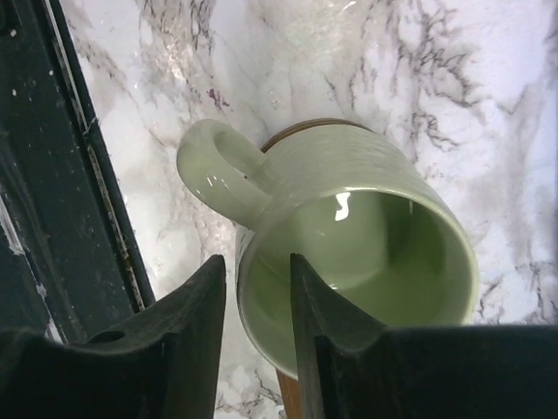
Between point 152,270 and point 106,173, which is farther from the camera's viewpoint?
point 152,270

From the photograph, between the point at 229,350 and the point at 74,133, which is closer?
the point at 74,133

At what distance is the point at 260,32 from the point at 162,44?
0.186 feet

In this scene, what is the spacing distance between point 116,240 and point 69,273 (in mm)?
45

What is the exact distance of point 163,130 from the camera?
0.767 ft

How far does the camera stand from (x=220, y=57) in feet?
0.721

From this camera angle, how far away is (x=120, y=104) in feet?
0.751

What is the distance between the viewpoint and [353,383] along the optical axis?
1.67 inches

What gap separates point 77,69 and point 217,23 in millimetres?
88

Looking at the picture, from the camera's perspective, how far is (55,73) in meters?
0.223

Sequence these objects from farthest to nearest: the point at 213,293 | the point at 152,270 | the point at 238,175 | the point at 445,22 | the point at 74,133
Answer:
the point at 152,270 → the point at 74,133 → the point at 445,22 → the point at 238,175 → the point at 213,293

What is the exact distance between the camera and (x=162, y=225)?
256 mm

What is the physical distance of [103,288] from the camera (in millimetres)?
274

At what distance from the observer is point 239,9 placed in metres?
0.211

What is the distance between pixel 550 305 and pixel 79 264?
0.342m

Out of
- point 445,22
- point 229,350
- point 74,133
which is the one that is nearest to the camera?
point 445,22

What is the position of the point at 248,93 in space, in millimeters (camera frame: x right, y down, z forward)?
(-19, -69, 226)

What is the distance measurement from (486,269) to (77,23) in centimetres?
30.5

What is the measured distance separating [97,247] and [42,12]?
148 mm

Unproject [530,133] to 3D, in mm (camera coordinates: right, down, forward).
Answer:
(155, -47, 234)

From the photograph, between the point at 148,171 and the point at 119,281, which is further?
the point at 119,281

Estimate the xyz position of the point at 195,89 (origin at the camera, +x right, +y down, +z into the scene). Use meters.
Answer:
(-0.050, -0.072, 0.226)

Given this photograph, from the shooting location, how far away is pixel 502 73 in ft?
0.729
